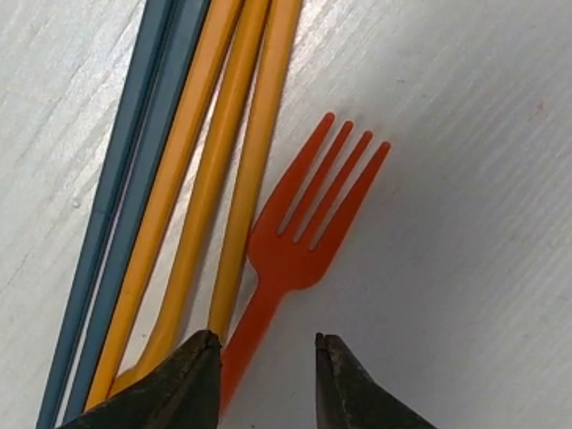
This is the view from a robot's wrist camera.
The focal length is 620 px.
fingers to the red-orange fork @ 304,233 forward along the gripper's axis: 32 millimeters
